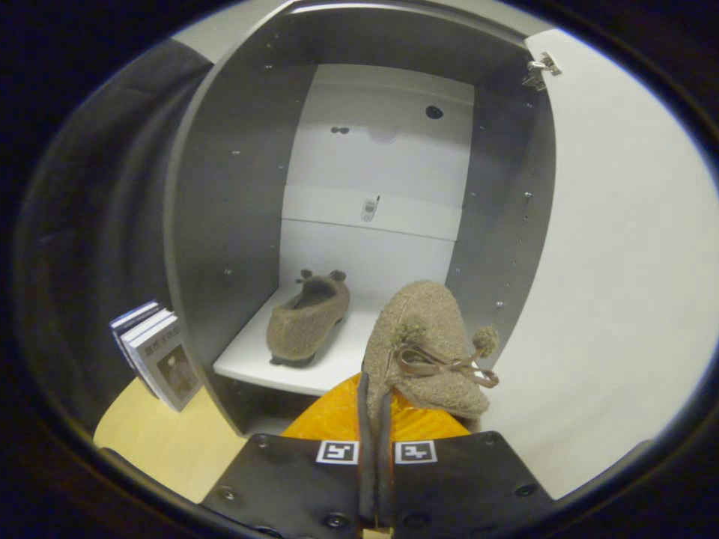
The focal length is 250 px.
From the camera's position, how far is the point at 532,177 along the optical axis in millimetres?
209

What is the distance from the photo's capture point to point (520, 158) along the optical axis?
0.234 metres

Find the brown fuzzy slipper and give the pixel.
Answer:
(426,348)

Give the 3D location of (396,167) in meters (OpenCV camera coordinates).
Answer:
(0.069, -0.230, 0.438)

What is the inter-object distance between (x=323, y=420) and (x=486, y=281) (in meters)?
0.306

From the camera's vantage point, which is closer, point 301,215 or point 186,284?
point 186,284

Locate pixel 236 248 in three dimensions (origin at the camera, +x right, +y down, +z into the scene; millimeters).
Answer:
(-167, -34, 303)

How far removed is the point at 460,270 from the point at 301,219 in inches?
12.87

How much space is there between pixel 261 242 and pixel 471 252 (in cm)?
35.3

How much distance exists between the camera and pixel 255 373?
0.239m

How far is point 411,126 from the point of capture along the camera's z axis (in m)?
0.411

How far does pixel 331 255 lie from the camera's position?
496mm

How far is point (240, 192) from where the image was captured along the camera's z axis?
28.6 cm

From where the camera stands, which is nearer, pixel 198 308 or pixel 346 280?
pixel 198 308

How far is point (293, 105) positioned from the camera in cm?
35.4

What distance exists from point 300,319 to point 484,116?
510 mm

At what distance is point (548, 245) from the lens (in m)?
0.185

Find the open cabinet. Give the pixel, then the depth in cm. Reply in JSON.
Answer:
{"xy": [222, 224], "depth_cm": 25.9}
